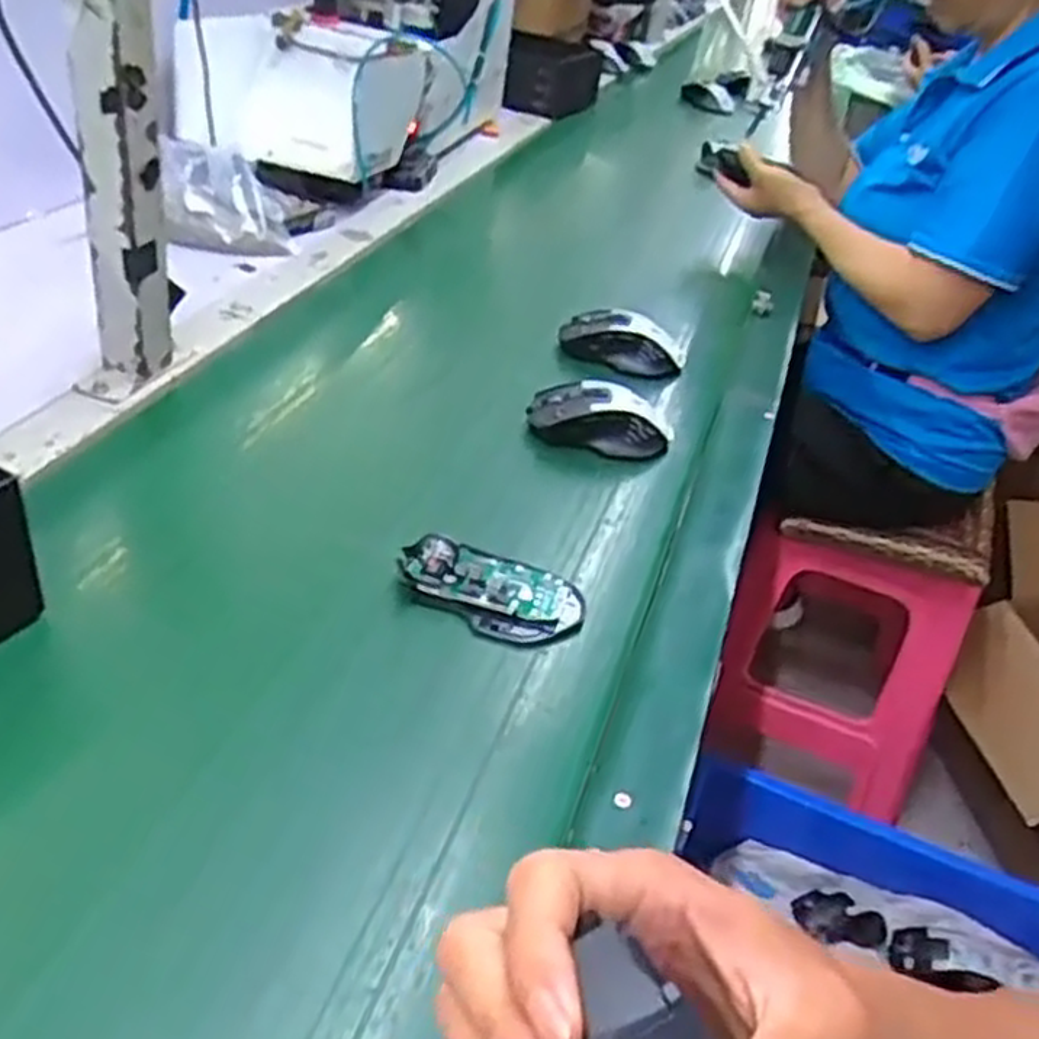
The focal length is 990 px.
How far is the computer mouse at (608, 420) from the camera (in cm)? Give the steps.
Opposite edges: (530, 402), (673, 436)
Actual size ≈ 11.7 cm
Size in the image = √((673 − 530)² + (436 − 402)²) = 147 px
Distance = focal length × actual size ÷ size in the image = 990 × 11.7 ÷ 147 = 78.8 cm
